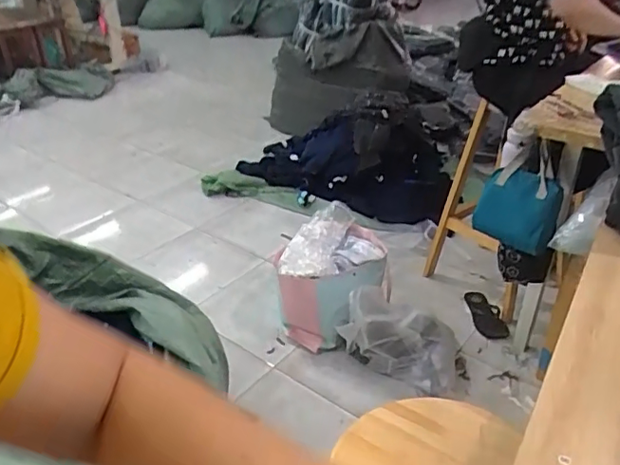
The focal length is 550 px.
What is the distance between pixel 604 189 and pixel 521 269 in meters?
0.291

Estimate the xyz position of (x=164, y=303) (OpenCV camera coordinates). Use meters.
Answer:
(-0.390, 0.190, 1.478)

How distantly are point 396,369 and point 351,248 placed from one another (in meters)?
0.401

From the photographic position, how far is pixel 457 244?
2219 millimetres

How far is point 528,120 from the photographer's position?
3.748ft

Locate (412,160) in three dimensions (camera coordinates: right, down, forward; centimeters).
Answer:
(46.3, -32.3, 248.3)

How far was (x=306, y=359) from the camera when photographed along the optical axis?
1.704 meters

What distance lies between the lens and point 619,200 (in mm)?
830

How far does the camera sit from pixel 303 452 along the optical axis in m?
0.295

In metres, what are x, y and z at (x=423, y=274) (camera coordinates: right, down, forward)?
(0.431, 0.160, 2.082)

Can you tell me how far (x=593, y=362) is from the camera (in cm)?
60.4

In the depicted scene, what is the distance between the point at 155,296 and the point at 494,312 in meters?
1.096

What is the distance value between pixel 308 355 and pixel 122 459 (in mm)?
1413

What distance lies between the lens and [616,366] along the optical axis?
1.967 feet

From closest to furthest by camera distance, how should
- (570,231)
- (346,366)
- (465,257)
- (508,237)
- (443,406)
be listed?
(443,406) < (570,231) < (508,237) < (346,366) < (465,257)

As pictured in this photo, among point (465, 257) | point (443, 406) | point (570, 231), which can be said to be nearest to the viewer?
point (443, 406)

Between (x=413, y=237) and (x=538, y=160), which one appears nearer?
(x=538, y=160)

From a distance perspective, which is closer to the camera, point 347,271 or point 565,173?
point 565,173

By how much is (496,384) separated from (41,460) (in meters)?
1.202

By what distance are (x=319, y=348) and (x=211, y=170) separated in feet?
3.989

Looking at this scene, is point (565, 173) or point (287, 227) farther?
point (287, 227)

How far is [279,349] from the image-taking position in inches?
68.08

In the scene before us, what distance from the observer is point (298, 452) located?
0.293m
